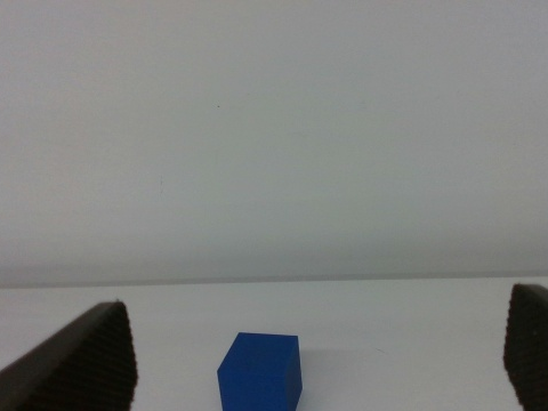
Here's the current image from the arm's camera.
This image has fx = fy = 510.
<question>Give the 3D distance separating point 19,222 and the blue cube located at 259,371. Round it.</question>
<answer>Around 45 centimeters.</answer>
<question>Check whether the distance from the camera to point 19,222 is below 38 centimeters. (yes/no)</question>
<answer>No</answer>
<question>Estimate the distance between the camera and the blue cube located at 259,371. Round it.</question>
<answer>It's 38 centimeters away.</answer>
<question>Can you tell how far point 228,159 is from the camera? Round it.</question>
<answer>I'd estimate 63 centimeters.</answer>
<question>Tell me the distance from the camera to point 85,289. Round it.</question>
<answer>It's 64 centimeters away.</answer>
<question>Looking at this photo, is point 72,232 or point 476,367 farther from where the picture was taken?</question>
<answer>It would be point 72,232.</answer>
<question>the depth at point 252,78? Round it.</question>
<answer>59 centimeters.</answer>
